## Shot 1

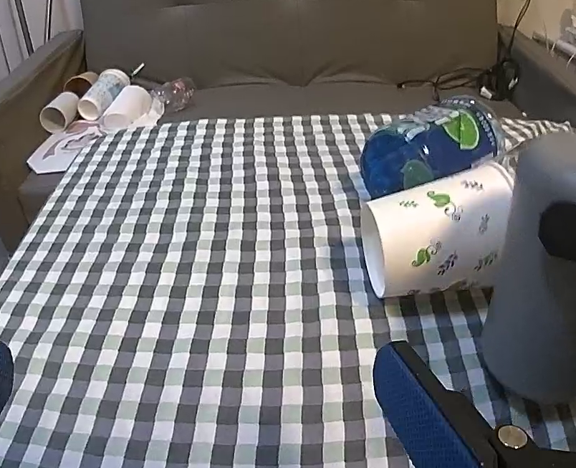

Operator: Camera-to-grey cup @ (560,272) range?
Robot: Approx. 14.6cm.
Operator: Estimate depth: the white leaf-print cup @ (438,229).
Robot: Approx. 21.0cm.
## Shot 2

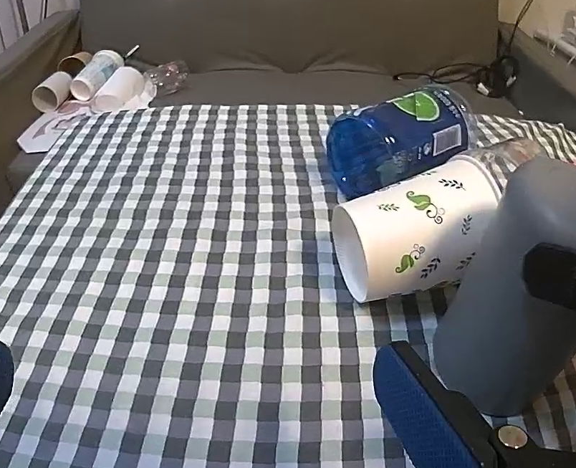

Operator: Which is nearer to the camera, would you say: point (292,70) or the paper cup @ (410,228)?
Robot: The paper cup @ (410,228).
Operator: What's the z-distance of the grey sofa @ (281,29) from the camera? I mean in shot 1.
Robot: Approx. 105.2cm.
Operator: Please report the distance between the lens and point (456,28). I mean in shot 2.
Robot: Approx. 104.6cm.
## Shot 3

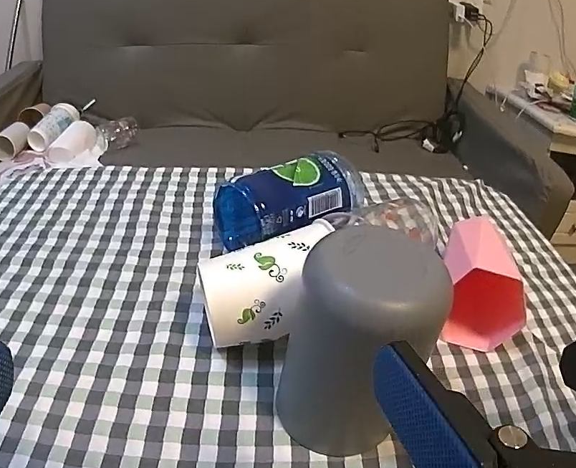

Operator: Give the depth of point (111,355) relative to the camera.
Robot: Approx. 24.6cm.
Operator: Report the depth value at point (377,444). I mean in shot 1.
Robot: Approx. 17.6cm.
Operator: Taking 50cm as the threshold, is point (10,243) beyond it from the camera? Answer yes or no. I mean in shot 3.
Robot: No.
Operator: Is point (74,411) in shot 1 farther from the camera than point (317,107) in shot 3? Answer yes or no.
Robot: No.
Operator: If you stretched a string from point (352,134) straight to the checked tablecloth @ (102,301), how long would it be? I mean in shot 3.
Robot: Approx. 99.5cm.
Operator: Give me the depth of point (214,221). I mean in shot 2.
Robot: Approx. 28.6cm.
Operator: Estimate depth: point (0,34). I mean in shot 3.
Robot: Approx. 107.4cm.
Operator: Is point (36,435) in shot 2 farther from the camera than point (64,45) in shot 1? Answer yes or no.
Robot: No.
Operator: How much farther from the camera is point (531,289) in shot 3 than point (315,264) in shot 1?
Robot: 7.7cm.
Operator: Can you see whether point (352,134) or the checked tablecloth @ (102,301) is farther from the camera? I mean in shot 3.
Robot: Point (352,134).
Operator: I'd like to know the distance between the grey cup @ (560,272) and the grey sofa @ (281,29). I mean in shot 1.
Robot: Approx. 105.9cm.
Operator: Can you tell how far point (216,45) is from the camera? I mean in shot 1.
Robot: Approx. 106.3cm.
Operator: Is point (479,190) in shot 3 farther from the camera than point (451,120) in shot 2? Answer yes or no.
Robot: Yes.
